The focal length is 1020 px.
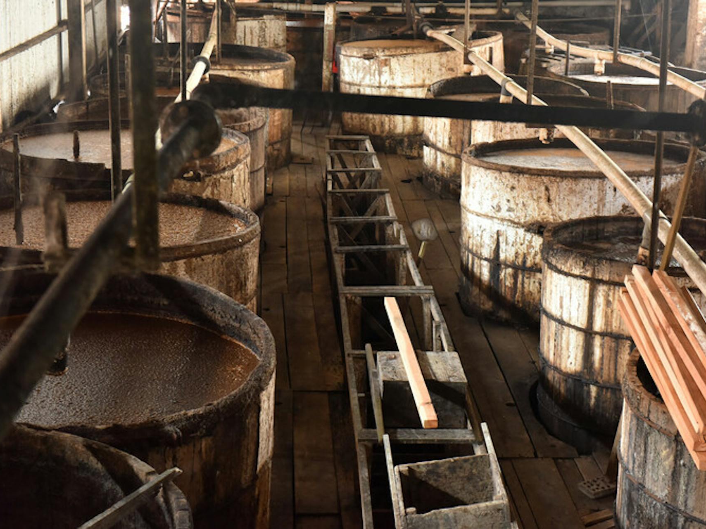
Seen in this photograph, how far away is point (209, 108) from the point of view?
1.67 metres

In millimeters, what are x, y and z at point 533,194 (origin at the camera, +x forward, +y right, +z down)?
(7410, 1315, -513)

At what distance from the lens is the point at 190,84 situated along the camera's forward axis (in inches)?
245

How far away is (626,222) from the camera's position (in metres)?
6.74

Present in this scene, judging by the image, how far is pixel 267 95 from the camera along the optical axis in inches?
77.8

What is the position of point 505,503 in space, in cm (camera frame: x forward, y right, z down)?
(472, 71, 111)

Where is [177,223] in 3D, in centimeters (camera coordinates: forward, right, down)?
(519, -89, -21)

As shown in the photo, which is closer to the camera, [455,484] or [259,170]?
[455,484]

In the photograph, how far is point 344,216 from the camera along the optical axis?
389 inches

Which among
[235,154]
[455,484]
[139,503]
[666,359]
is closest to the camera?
[139,503]

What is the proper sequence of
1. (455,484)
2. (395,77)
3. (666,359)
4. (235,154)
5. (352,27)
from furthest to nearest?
(352,27) > (395,77) > (235,154) > (455,484) > (666,359)

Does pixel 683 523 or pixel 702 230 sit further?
pixel 702 230

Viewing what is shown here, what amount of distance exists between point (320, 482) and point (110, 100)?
123 inches

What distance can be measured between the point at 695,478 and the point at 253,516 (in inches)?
73.4

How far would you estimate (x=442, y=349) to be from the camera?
6575 mm

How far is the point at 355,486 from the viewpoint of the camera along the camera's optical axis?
5.68m

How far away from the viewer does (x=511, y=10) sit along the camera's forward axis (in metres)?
16.1

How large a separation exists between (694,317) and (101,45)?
11.9 m

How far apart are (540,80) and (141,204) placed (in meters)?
10.0

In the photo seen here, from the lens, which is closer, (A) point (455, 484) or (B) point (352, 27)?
(A) point (455, 484)

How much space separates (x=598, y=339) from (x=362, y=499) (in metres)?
2.08

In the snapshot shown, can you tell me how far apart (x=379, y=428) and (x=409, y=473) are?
1.28ft

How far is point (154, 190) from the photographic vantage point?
4.83 feet
